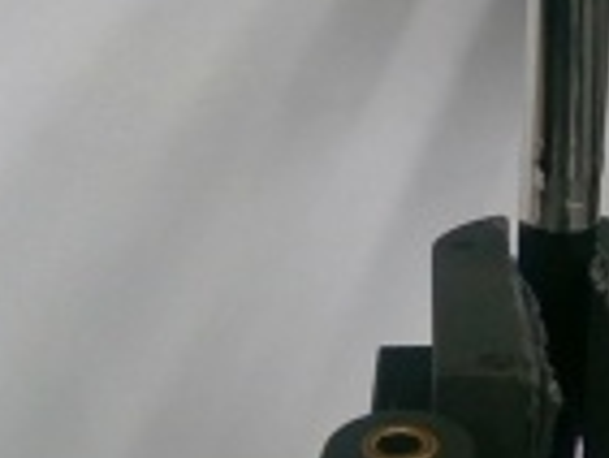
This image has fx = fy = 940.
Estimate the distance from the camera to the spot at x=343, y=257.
246 millimetres
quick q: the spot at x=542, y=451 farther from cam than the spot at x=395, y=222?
no
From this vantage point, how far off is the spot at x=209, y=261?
245 millimetres
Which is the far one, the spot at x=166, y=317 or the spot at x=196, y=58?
the spot at x=196, y=58
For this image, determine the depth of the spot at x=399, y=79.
277 millimetres
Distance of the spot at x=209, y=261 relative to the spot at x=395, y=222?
49 millimetres
